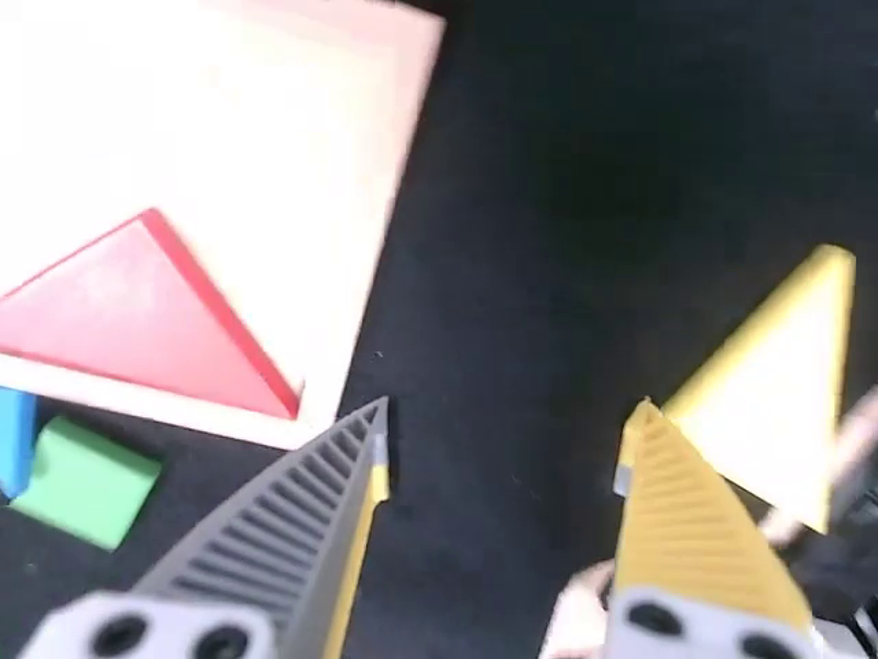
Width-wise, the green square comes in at 3.4 cm.
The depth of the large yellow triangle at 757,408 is 18.6 cm.
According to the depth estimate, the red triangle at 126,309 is 17.3 cm from the camera.
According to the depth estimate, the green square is 19.4 cm from the camera.
